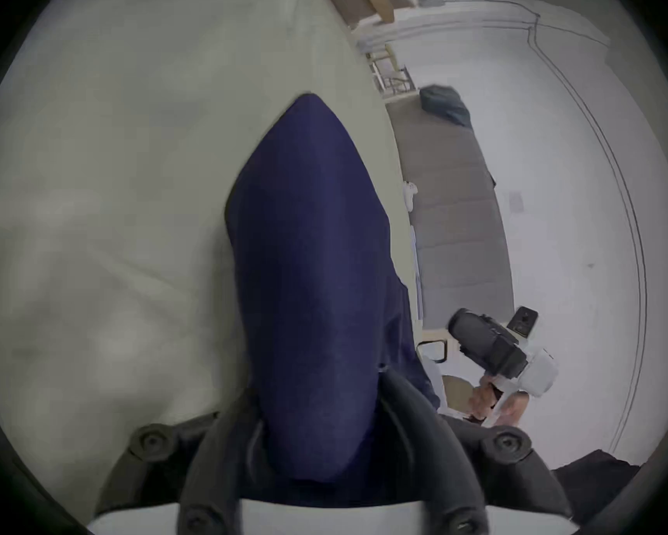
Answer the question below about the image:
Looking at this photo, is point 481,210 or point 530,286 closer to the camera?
point 481,210

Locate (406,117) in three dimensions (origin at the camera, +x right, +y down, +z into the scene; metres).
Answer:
(0.348, -0.713, 0.861)

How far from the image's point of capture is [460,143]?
0.746 m

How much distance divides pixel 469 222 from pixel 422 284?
1.005 ft

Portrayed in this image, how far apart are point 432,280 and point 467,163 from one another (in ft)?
1.673

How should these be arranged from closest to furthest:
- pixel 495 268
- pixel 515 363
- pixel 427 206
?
pixel 515 363 → pixel 495 268 → pixel 427 206

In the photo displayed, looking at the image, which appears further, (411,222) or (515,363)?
(411,222)

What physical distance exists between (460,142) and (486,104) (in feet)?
7.091

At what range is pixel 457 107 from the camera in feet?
2.317

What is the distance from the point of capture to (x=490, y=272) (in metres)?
0.695

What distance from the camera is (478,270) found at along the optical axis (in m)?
0.718

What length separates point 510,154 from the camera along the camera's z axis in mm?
1636

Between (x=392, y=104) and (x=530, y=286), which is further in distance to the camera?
(x=530, y=286)

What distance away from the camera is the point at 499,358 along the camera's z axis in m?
0.187

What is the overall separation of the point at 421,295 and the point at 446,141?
671 millimetres

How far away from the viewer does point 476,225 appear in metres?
0.726

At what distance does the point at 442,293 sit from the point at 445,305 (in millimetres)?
44

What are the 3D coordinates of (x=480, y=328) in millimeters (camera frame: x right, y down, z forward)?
(160, 67, 202)

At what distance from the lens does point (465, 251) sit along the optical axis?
74.1 centimetres

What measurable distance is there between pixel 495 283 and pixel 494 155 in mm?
1933

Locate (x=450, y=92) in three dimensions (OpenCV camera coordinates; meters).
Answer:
(0.538, -0.806, 0.710)

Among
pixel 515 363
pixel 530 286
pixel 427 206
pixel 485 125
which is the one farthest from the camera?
pixel 485 125

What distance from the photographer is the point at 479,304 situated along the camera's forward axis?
706 mm
